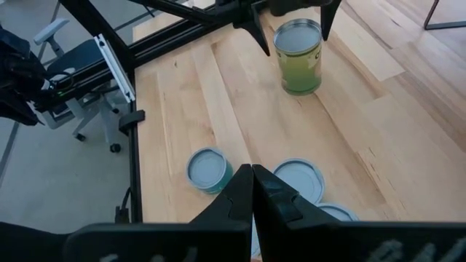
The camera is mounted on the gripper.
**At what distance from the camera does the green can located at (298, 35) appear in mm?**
Somewhere near 330 millimetres.

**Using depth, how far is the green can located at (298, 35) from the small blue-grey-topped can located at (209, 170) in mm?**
approx 232 millimetres

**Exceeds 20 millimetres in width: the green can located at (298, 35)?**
yes

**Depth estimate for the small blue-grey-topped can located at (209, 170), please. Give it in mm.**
350 millimetres, roughly.

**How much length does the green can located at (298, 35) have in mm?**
It's 115 millimetres long.

